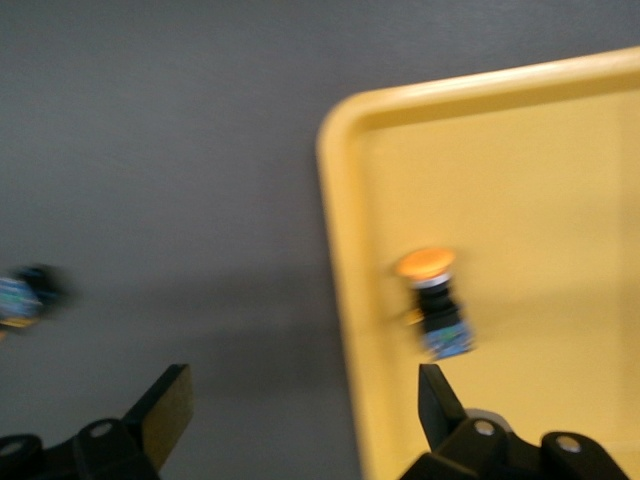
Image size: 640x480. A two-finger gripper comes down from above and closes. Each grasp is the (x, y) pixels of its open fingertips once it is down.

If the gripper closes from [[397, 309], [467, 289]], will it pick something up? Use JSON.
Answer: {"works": true}

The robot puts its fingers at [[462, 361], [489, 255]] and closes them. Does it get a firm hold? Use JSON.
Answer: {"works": false, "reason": "slips"}

